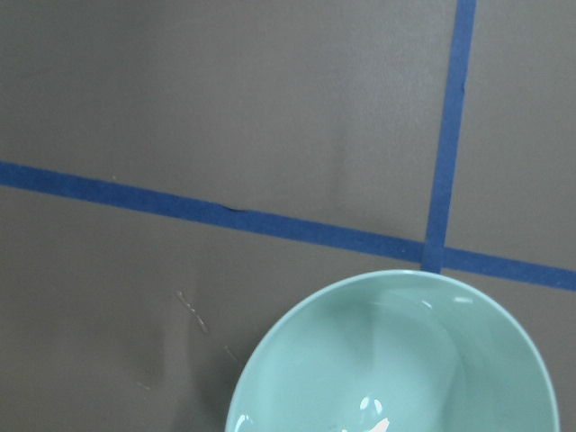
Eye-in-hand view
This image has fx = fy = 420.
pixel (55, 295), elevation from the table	0.00 m
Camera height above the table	0.18 m
